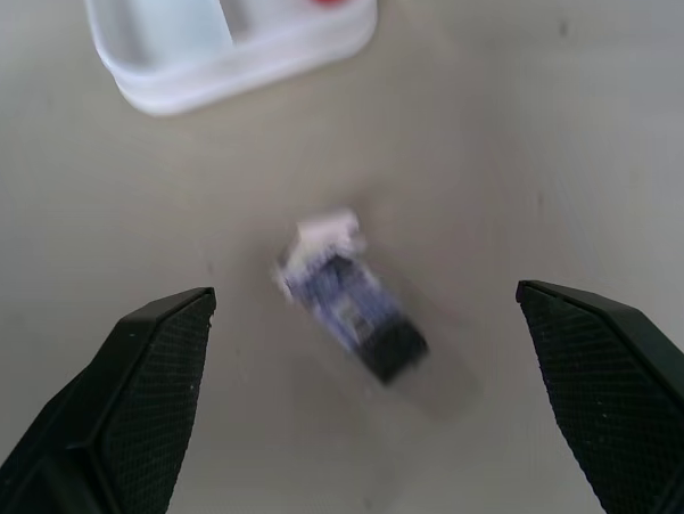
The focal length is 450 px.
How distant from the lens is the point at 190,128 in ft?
0.449

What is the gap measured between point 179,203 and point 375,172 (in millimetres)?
57

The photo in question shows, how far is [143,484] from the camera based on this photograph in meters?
0.064

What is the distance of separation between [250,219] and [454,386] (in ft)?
0.228

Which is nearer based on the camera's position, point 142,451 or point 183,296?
point 142,451

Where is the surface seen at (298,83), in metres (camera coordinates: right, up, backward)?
(-0.013, 0.054, -0.140)

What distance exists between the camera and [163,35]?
5.64 inches

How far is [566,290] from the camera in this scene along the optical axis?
0.090 metres

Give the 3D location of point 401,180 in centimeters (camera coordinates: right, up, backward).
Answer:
(1.7, 2.1, -12.8)

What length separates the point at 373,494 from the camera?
0.102 meters

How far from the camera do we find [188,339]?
3.32 inches

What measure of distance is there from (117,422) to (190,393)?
0.027 metres

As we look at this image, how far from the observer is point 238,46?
125 millimetres

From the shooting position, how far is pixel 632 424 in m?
0.066

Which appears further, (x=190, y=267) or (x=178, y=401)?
(x=190, y=267)

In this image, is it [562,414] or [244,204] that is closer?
[562,414]

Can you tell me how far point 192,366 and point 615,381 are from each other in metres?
0.073
